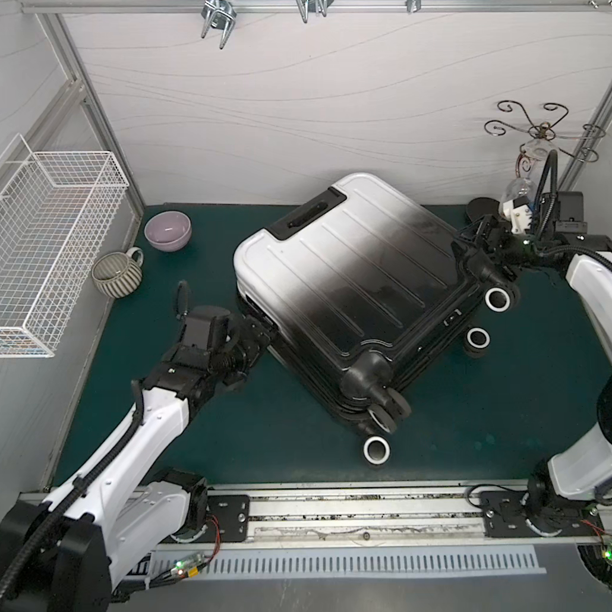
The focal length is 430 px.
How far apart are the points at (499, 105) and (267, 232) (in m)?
0.61
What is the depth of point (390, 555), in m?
0.72
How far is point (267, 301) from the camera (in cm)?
79.7
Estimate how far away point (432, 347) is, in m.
0.82
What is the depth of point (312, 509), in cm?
76.4
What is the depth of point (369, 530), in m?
0.74
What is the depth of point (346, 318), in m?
0.75
